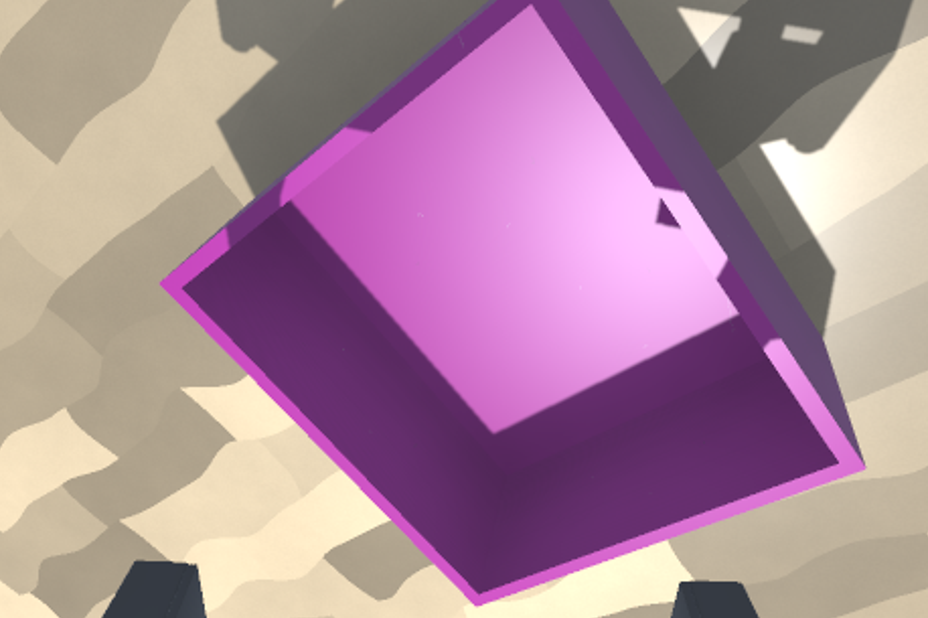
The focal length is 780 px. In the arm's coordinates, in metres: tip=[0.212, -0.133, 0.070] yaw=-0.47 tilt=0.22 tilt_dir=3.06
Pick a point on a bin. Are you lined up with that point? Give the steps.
Bin: pixel (527, 304)
Spot straight below the gripper: (522, 308)
Error right in the image ≈ 0.002 m
Error up in the image ≈ 0.001 m
Image right, in the arm's axes = (cos(yaw), sin(yaw)) = (cos(-0.47), sin(-0.47)) = (0.892, -0.453)
Image up, in the arm's axes = (-sin(yaw), cos(yaw)) = (0.453, 0.892)
Move = error right × image right + error up × image up = 0.002 × (0.892, -0.453) + 0.001 × (0.453, 0.892) = (0.002, 0.000) m
Target = tip + move = (0.212, -0.133) + (0.002, 0.000) = (0.214, -0.133) m
Distance to move = √(0.002² + 0.000²) = 0.002 m
Lined up (within 0.02 m)? 0.002 < 0.02, so yes
